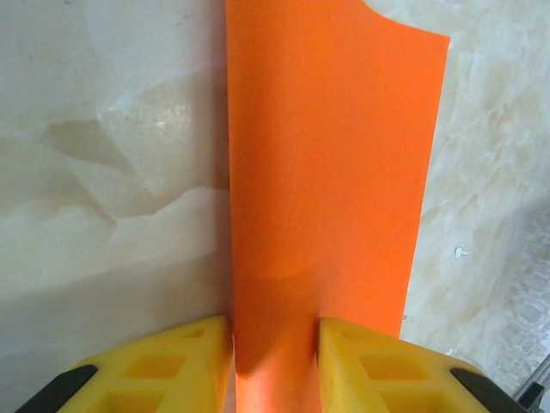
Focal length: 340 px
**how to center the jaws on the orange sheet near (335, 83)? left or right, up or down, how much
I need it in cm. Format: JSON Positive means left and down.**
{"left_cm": -1.6, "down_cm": -6.3}

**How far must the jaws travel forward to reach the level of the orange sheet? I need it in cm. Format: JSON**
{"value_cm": 2.4}

